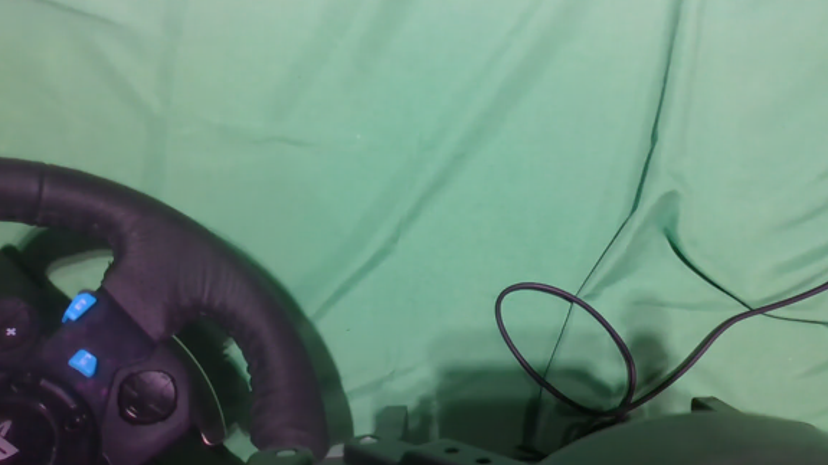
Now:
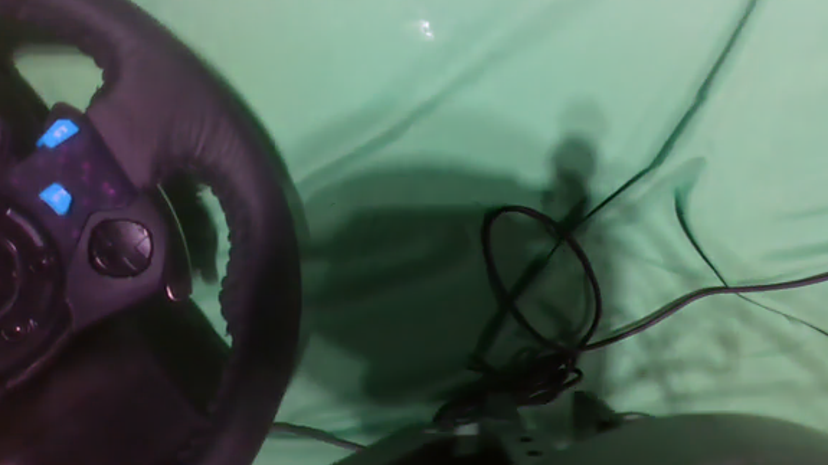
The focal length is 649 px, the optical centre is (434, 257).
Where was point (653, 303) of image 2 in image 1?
[686, 343]
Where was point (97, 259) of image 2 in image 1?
[127, 411]
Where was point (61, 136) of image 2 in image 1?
[81, 308]
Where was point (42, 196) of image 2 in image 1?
[70, 363]
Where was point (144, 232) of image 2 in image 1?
[167, 378]
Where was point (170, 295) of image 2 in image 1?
[205, 441]
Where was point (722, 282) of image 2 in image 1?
[744, 307]
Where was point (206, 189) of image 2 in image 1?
[231, 344]
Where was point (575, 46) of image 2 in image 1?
[525, 130]
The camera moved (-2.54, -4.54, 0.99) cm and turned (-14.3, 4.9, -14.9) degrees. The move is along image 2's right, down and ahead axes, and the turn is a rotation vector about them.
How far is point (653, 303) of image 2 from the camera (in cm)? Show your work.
Same point in image 1: (686, 343)
Lens distortion: small
With the camera's turn undone = (686, 343) rotated by (14.3, -4.9, 14.9) degrees = (613, 234)
Disparity in y = 234 - 303 = -69 px
Pixels from centre = 234 - 257 = -23 px
Depth = (focal length * move down - pixels from centre * move ahead) / disparity = (649 * (-4.54) - (-23) * 0.99) / (-69) = (-2946.46 - (-22.77)) / (-69) = -2923.69 / (-69) = 42.4 cm
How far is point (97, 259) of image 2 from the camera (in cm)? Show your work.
Same point in image 1: (127, 411)
Lens distortion: small
With the camera's turn undone = (127, 411) rotated by (14.3, -4.9, 14.9) degrees = (51, 158)
Disparity in y = 158 - 259 = -101 px
Pixels from centre = 158 - 257 = -99 px
Depth = (focal length * move down - pixels from centre * move ahead) / disparity = (649 * (-4.54) - (-99) * 0.99) / (-101) = (-2946.46 - (-98.01)) / (-101) = -2848.45 / (-101) = 28.2 cm
